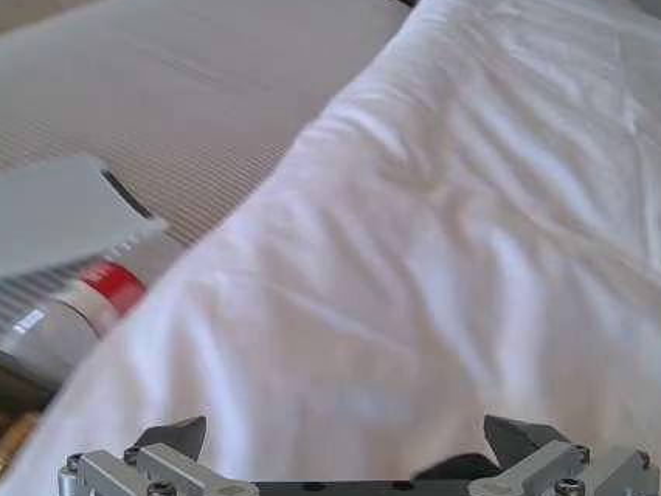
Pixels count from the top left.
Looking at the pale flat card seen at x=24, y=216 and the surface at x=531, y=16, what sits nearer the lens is the pale flat card seen at x=24, y=216.
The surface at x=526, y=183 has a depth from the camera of 55.5 cm.
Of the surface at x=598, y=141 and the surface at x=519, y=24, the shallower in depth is the surface at x=598, y=141.
